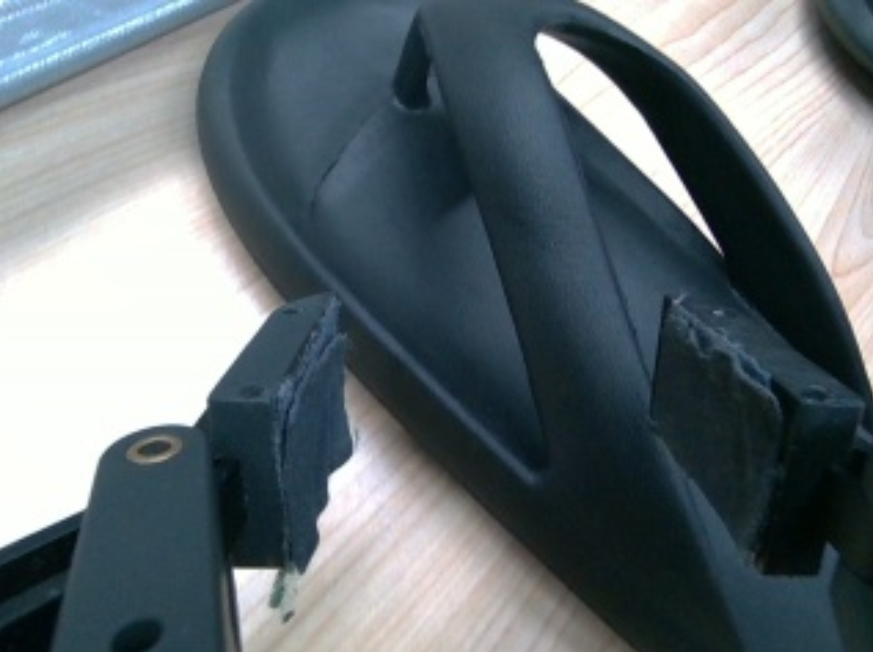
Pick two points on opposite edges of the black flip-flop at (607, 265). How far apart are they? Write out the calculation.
Physical size ≈ 11.2 cm
Edge pixels: (427, 446), (737, 137)
Apparent size = √((737 - 427)² + (446 - 137)²) = 438 px
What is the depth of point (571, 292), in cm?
12.6
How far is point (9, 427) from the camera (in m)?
0.137
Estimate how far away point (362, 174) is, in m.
0.172
